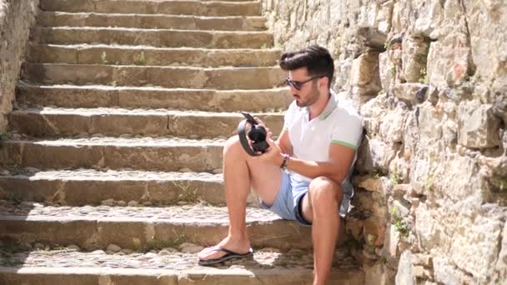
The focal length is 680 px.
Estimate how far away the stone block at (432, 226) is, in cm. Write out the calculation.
Endpoints: (420, 202), (430, 249)
True size ≈ 17.8 cm
Size in the image = √((430 - 420)² + (249 - 202)²) = 48 px
Distance = focal length × true size / size in the image = 680 × 17.8 / 48 = 252.2 cm
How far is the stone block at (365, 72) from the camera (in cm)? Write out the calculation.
Endpoints: (362, 53), (366, 100)
True size ≈ 23.9 cm
Size in the image = √((366 - 362)² + (100 - 53)²) = 47 px
Distance = focal length × true size / size in the image = 680 × 23.9 / 47 = 345.8 cm
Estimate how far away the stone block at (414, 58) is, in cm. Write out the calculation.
Endpoints: (418, 35), (410, 82)
True size ≈ 18.8 cm
Size in the image = √((418 - 410)² + (82 - 35)²) = 48 px
Distance = focal length × true size / size in the image = 680 × 18.8 / 48 = 266.3 cm
